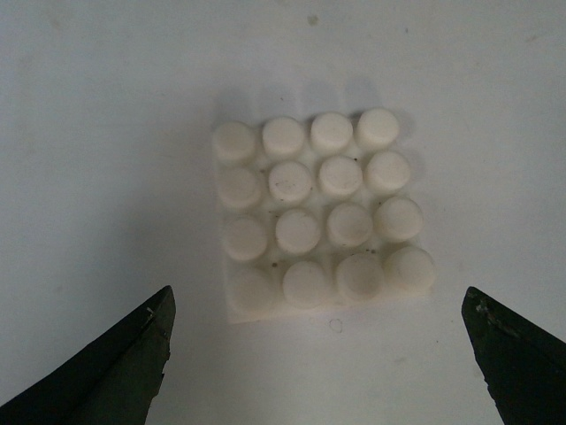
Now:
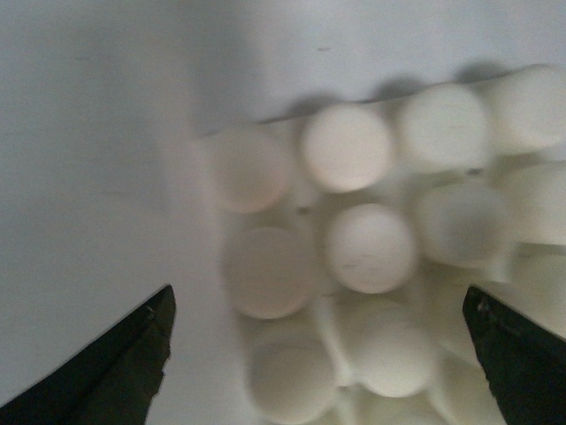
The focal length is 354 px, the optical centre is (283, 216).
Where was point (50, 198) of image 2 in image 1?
[132, 176]
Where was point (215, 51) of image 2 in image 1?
[224, 118]
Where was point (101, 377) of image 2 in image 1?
on the gripper
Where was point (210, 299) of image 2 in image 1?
[205, 230]
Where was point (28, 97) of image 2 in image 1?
[132, 130]
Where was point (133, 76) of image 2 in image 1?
[183, 125]
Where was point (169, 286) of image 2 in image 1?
on the gripper
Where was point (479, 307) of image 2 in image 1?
on the gripper
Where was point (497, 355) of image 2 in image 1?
on the gripper
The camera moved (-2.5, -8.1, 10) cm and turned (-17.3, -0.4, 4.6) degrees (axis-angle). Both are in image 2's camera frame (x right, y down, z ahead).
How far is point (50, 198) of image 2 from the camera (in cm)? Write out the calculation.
Match in image 1: (132, 176)
Lens distortion: small
Without the rotation = (132, 176) rotated by (17.3, 0.4, -4.6) degrees = (116, 74)
Parallax in y = 74 - 198 = -124 px
Pixels from centre = 74 - 216 = -142 px
Depth = (focal length * move down - pixels from centre * move ahead) / parallax = (354 * (-8.1) - (-142) * 10) / (-124) = (-2867.4 - (-1420)) / (-124) = -1447.4 / (-124) = 11.7 cm
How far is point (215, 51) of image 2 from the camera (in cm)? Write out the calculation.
Match in image 1: (224, 118)
Lens distortion: small
Without the rotation = (224, 118) rotated by (17.3, 0.4, -4.6) degrees = (205, -5)
Parallax in y = -5 - 51 = -56 px
Pixels from centre = -5 - 216 = -221 px
Depth = (focal length * move down - pixels from centre * move ahead) / parallax = (354 * (-8.1) - (-221) * 10) / (-56) = (-2867.4 - (-2210)) / (-56) = -657.4 / (-56) = 11.7 cm
